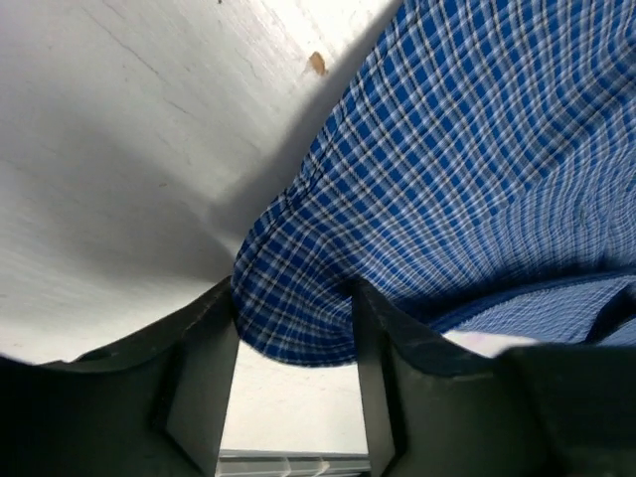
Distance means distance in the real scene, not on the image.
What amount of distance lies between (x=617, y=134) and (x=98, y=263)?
186mm

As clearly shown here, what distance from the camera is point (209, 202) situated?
0.393 ft

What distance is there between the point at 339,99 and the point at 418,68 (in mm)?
24

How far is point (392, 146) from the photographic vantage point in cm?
11.9

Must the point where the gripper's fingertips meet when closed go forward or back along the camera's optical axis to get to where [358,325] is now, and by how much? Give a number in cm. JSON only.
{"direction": "back", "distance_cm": 2.3}

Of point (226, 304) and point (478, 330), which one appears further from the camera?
point (478, 330)

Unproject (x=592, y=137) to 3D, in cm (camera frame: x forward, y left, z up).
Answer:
(13.5, -9.9, 3.7)

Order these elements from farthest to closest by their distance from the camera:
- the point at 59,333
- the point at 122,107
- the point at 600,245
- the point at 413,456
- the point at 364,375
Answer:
the point at 600,245, the point at 59,333, the point at 364,375, the point at 122,107, the point at 413,456

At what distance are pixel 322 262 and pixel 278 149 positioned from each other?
4.3 centimetres

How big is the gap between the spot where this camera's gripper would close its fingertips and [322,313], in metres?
0.015

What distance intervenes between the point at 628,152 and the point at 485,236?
0.066m

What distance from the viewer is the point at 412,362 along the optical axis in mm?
69

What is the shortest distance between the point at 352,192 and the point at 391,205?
0.016m

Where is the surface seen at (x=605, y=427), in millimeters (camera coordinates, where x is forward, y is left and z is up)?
(30, -23, -15)

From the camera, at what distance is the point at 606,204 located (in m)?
0.197

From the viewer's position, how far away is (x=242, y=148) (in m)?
0.111

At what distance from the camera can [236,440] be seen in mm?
278

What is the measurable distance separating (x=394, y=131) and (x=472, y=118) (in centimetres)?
2.9

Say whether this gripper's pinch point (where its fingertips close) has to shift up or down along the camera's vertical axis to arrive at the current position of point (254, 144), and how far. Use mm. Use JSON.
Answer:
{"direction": "up", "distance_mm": 45}

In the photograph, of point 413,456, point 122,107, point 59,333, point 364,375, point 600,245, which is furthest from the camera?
point 600,245

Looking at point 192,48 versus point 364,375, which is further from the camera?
point 364,375

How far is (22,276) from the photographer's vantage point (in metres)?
0.115

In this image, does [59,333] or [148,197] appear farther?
[59,333]

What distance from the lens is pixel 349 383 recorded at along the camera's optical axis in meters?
0.274

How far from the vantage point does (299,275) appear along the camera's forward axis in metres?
0.134

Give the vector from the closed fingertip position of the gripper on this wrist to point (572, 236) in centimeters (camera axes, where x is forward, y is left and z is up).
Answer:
(5.6, -14.5, 2.0)

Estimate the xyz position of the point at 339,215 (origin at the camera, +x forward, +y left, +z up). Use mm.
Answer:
(127, -9, 9)
